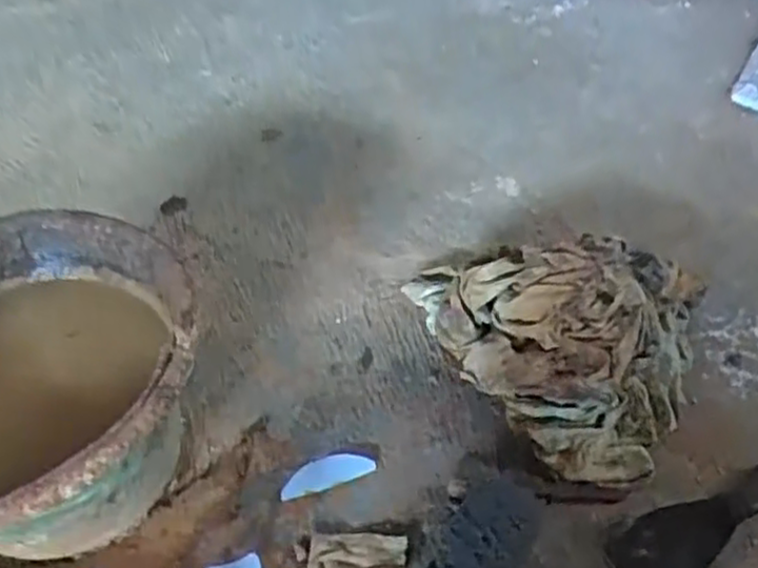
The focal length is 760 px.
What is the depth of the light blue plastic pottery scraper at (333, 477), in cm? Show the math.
Edges: (280, 494), (375, 461)
Real size ≈ 8.4 cm
Apparent size = √((375 − 280)² + (494 − 461)²) = 101 px
Depth = focal length × real size ÷ apparent size = 760 × 8.4 ÷ 101 = 63.2 cm
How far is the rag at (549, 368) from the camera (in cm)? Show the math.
Edges: (401, 290), (705, 290)
Real size ≈ 28.6 cm
Apparent size = 705 − 401 = 304 px
Depth = focal length × real size ÷ apparent size = 760 × 28.6 ÷ 304 = 71.5 cm
